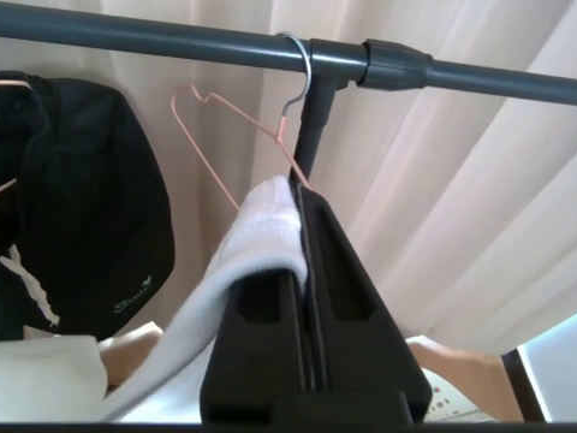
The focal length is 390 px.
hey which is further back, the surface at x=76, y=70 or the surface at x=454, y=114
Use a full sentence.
Of the two, the surface at x=76, y=70 and the surface at x=454, y=114, the farther is the surface at x=454, y=114.

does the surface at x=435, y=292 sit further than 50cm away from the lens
yes

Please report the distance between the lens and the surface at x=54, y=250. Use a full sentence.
The camera is separated from the surface at x=54, y=250 by 49.2cm.

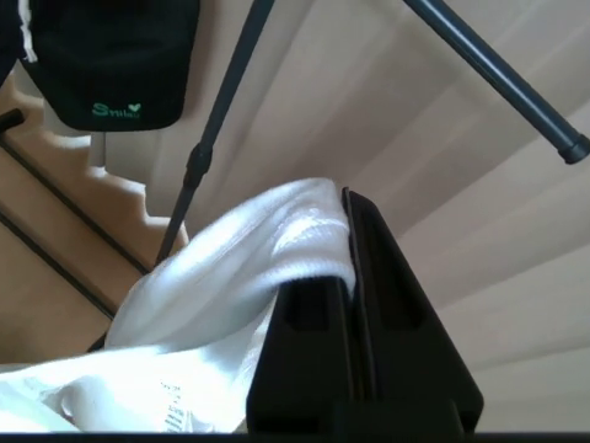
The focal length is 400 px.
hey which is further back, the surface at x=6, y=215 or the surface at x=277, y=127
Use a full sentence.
Of the two, the surface at x=6, y=215 and the surface at x=277, y=127, the farther is the surface at x=6, y=215.

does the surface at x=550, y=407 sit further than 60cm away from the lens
yes

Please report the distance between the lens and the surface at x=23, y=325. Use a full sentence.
The camera is separated from the surface at x=23, y=325 by 111.9cm.

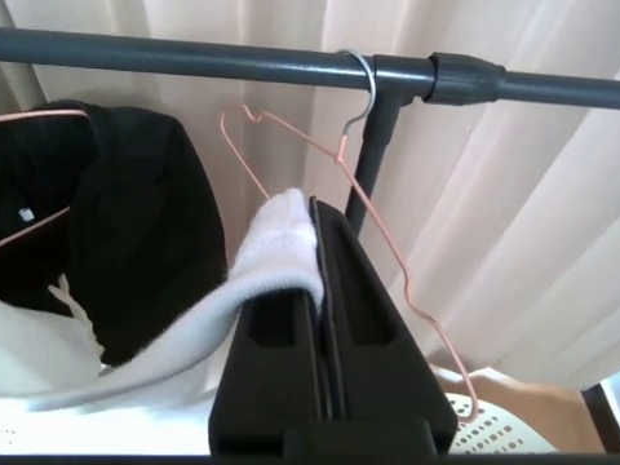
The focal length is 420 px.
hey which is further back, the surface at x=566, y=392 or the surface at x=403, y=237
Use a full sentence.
Of the two, the surface at x=566, y=392 and the surface at x=403, y=237, the farther is the surface at x=566, y=392.

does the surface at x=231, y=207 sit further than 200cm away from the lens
no

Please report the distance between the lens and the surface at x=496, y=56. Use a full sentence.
The camera is separated from the surface at x=496, y=56 by 56.3cm.

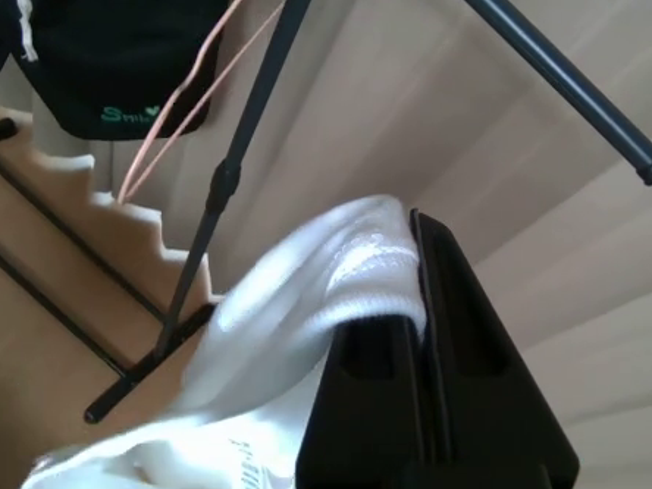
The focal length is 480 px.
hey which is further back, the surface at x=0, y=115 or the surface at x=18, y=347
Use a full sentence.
Of the two, the surface at x=0, y=115 and the surface at x=18, y=347, the farther is the surface at x=0, y=115.

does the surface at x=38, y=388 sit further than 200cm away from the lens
no

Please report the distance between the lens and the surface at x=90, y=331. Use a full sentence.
The camera is separated from the surface at x=90, y=331 by 125.5cm.

